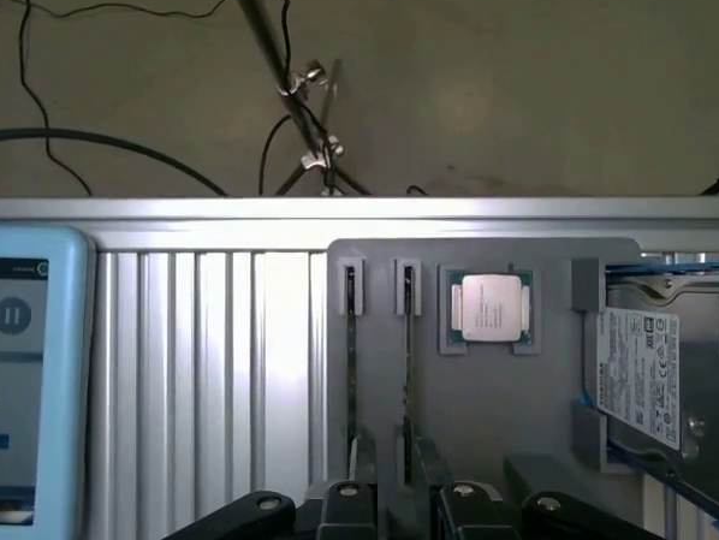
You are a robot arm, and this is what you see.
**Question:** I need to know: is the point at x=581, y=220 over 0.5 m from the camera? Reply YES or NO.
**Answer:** NO

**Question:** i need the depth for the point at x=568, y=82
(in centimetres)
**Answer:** It's roughly 119.7 cm from the lens.

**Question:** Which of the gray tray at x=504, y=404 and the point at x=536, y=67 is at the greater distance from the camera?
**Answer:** That's the point at x=536, y=67.

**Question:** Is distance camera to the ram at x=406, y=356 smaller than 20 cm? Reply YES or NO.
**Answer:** NO

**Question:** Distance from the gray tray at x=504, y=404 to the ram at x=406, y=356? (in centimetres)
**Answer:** About 7.3 cm, straight-line.

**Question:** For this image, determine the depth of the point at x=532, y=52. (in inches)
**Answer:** About 47.3 in from the camera.

